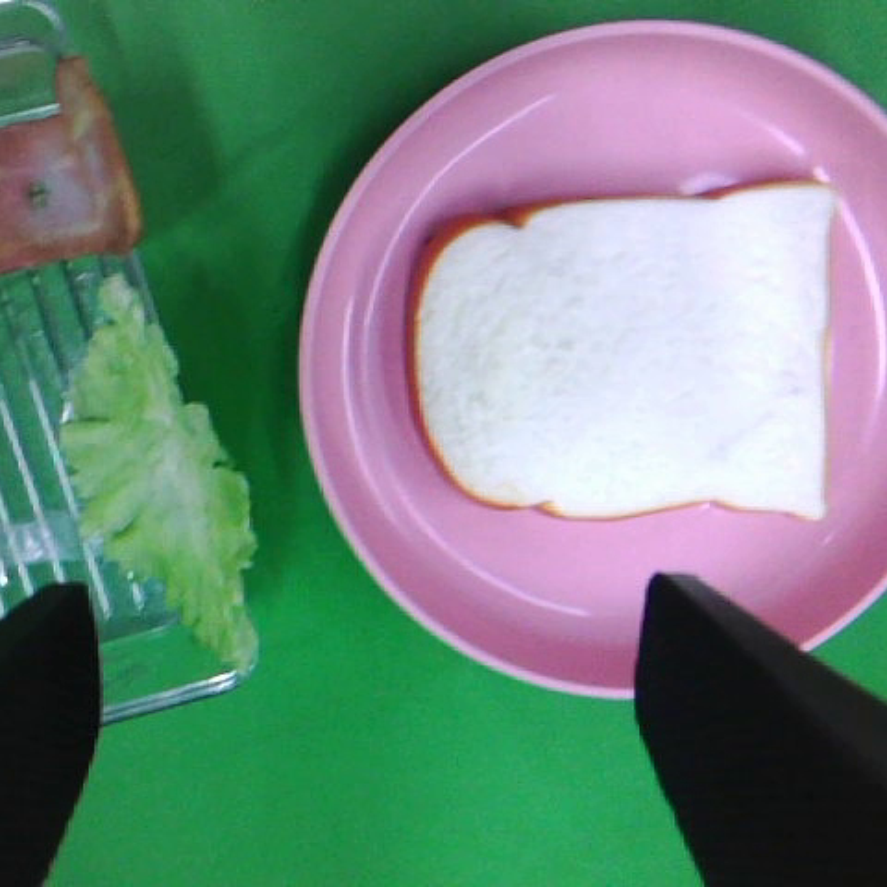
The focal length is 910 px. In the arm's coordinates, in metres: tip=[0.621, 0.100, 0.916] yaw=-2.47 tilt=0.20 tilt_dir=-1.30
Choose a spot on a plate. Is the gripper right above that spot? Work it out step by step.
Plate: pixel (353, 370)
Spot straight below the gripper: (315, 419)
Error right in the picture: about 0.013 m
Error up in the picture: about 0.011 m
Picture right, in the arm's axes = (cos(yaw), sin(yaw)) = (cos(-2.47), sin(-2.47)) = (-0.783, -0.622)
Picture up, in the arm's axes = (-sin(yaw), cos(yaw)) = (0.622, -0.783)
Move = error right * picture right + error up * picture up = 0.013 * (-0.783, -0.622) + 0.011 * (0.622, -0.783) = (-0.003, -0.017) m
Target = tip + move = (0.621, 0.100) + (-0.003, -0.017) = (0.618, 0.083) m
Length of the move = sqrt((-0.003)^2 + (-0.017)^2) = 0.017 m
Lined up (within 0.02 m)? 0.017 < 0.02, so yes
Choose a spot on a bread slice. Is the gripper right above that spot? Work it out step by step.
Bread slice: pixel (629, 353)
Spot straight below the gripper: (315, 419)
Error right in the picture: about 0.095 m
Error up in the picture: about 0.020 m
Picture right, in the arm's axes = (cos(yaw), sin(yaw)) = (cos(-2.47), sin(-2.47)) = (-0.783, -0.622)
Picture up, in the arm's axes = (-sin(yaw), cos(yaw)) = (0.622, -0.783)
Move = error right * picture right + error up * picture up = 0.095 * (-0.783, -0.622) + 0.020 * (0.622, -0.783) = (-0.062, -0.075) m
Target = tip + move = (0.621, 0.100) + (-0.062, -0.075) = (0.559, 0.025) m
Length of the move = sqrt((-0.062)^2 + (-0.075)^2) = 0.097 m
Lined up (within 0.02 m)? 0.097 >= 0.02, so no
